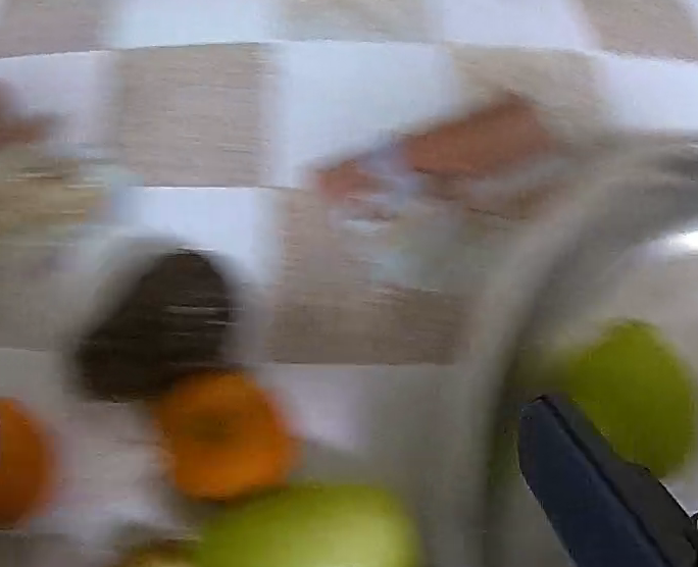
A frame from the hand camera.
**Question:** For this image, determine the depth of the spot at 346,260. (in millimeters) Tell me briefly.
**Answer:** The depth at the spot at 346,260 is 205mm.

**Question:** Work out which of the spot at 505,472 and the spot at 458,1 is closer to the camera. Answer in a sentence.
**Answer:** Depth-wise, of the spot at 505,472 and the spot at 458,1, the nearer is the spot at 505,472.

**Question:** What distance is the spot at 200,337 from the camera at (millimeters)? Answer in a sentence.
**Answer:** The picture puts the spot at 200,337 at a depth of 166mm.

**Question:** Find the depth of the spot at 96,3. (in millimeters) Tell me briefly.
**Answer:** The spot at 96,3 appears at a camera distance of 237mm.

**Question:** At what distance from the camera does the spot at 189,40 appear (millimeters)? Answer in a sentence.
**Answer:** The estimated depth of the spot at 189,40 from the camera is 230mm.

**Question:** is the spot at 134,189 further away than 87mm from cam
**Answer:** Yes.

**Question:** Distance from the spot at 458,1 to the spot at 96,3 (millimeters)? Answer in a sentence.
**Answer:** The spot at 458,1 lies at a distance from the spot at 96,3 of about 158mm.

